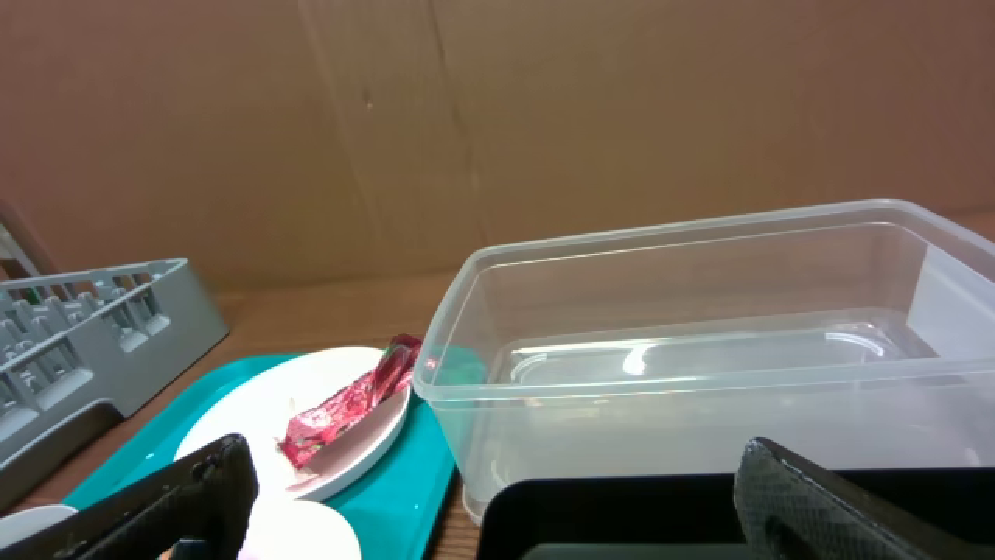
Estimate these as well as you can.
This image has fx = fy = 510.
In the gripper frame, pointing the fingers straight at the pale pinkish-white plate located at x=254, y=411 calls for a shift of 21.4 centimeters left and 22.2 centimeters down.
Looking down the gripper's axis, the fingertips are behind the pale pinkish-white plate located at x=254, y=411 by 28.3 centimeters.
